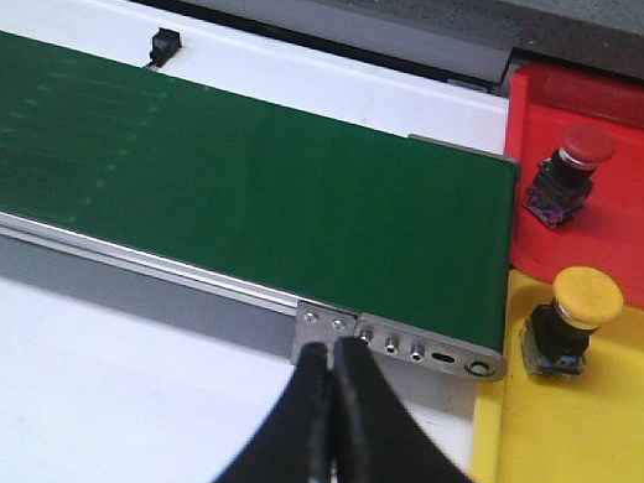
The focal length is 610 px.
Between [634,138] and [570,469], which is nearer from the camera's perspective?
[570,469]

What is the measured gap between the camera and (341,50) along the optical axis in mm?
593

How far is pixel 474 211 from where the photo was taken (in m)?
0.379

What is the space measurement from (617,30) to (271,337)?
0.368m

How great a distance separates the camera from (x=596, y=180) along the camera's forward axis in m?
0.505

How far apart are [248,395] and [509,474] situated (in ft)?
0.505

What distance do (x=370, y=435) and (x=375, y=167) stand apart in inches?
12.72

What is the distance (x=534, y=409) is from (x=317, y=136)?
21.8cm

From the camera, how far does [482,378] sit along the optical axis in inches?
12.91

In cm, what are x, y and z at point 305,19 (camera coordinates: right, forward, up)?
(-1.6, 57.7, 21.2)

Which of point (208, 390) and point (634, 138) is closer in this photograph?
point (208, 390)

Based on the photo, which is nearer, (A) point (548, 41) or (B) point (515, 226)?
(B) point (515, 226)

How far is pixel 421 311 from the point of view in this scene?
0.328 m

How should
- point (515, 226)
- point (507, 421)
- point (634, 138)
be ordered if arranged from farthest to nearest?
point (634, 138), point (515, 226), point (507, 421)

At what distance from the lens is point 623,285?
435mm

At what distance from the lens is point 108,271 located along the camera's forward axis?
407 mm

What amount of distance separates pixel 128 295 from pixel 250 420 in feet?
0.382

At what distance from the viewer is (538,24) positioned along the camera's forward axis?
0.502 metres

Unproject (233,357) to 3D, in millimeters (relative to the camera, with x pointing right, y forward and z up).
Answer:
(-54, 377, -71)

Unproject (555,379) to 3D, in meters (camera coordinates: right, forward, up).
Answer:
(0.147, 0.386, -0.086)

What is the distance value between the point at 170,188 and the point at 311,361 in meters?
0.281

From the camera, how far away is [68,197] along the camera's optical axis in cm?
35.2

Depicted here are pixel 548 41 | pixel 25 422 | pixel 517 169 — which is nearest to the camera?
pixel 25 422
